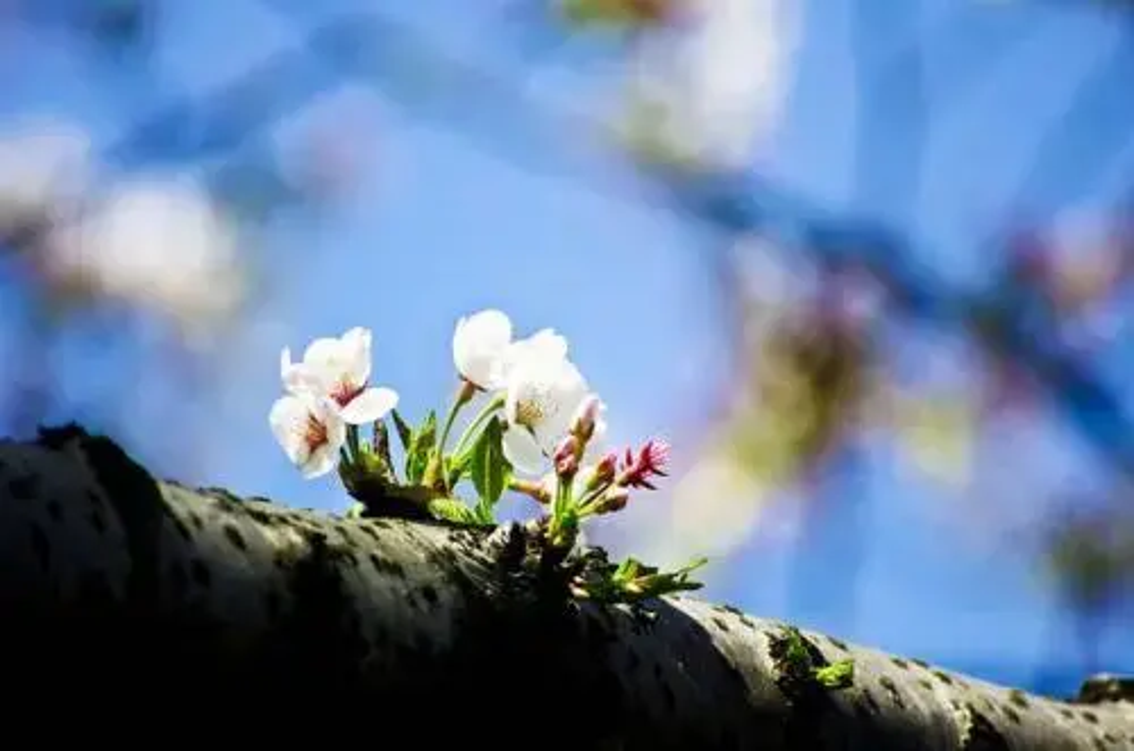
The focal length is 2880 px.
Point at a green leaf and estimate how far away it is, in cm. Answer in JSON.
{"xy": [491, 466], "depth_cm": 65.8}
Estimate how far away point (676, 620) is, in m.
0.629
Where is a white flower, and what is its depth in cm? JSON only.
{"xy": [339, 375], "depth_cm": 66.8}
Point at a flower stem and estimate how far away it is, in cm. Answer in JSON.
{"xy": [454, 411], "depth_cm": 67.7}
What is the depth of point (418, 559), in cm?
58.3
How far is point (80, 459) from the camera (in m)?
0.526
